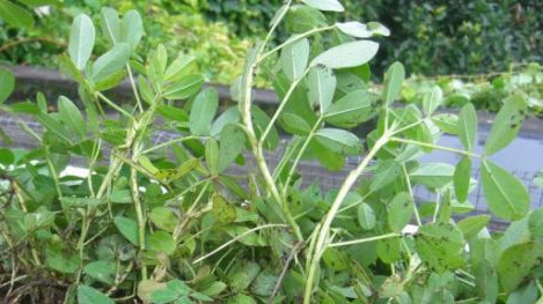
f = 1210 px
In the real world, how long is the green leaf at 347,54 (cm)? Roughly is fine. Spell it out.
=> four centimetres
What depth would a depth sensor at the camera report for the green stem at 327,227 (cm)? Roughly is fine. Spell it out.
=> seventy-three centimetres
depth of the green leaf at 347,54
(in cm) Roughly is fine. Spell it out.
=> seventy-six centimetres
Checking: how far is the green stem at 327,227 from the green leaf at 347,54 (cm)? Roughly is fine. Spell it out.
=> twelve centimetres
